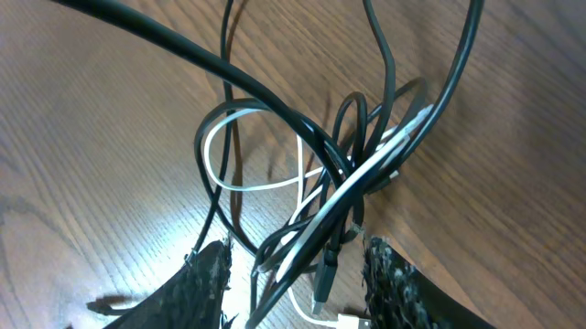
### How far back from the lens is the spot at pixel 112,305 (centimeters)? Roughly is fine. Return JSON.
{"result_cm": 25}

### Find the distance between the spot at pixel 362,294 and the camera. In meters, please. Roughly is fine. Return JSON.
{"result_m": 0.22}

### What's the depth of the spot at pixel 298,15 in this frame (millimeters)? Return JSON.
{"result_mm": 256}

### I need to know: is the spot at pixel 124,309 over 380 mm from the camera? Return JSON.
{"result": false}

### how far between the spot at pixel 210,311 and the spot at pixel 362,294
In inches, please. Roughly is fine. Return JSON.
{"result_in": 6}

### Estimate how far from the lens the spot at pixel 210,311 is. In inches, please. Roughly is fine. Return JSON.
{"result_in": 3}

